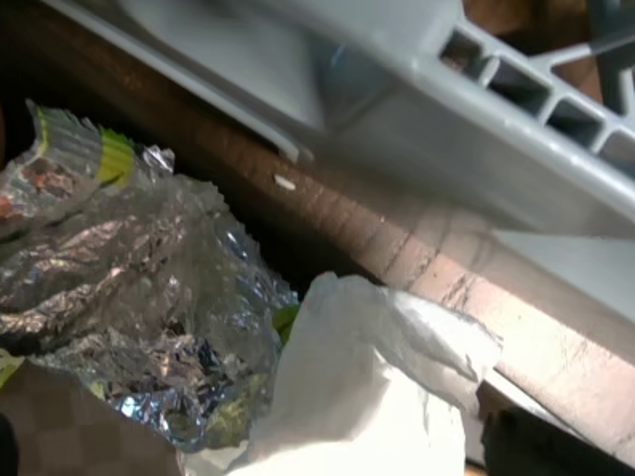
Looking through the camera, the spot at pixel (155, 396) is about 11.8 cm away.
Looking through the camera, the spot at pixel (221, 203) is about 12.0 cm away.
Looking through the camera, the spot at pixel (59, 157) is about 8.9 cm away.
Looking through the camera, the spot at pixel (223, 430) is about 11.3 cm away.
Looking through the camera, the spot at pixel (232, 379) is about 11.5 cm away.
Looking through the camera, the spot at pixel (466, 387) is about 10.4 cm away.
